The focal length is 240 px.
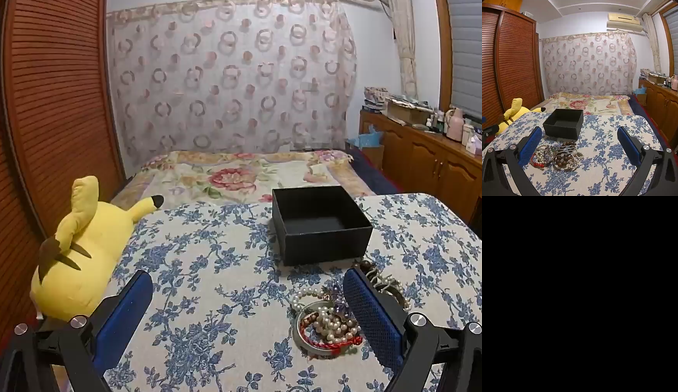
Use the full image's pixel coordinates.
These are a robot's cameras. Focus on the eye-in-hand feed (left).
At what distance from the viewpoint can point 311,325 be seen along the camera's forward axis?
0.232 m

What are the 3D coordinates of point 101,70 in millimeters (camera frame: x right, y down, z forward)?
(-745, -672, 979)

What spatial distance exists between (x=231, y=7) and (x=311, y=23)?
0.732 m

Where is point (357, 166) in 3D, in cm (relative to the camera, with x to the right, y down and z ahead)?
(70.6, -18.8, 132.7)

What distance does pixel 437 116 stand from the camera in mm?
1364

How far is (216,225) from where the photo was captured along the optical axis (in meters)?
0.416

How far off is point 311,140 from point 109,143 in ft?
5.858

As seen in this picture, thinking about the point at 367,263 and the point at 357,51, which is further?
the point at 357,51

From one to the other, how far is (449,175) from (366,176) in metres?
0.624

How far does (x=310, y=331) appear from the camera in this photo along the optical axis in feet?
0.736

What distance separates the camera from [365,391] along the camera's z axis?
14.8 centimetres

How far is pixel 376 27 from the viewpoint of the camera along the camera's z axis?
1666 millimetres

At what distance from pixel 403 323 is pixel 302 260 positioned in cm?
25.8

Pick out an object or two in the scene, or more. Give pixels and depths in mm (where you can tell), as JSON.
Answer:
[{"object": "blue-flowered tablecloth", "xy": [211, 347], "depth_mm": 216}, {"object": "slatted wooden wardrobe", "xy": [37, 96]}, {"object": "yellow plush toy", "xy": [83, 251], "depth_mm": 493}, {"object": "bed", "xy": [249, 173], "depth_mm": 1316}]

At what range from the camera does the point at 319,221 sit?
1.333 ft

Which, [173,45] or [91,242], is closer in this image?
[91,242]

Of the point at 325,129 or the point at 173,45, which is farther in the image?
the point at 325,129

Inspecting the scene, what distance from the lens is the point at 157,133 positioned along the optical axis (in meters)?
2.113
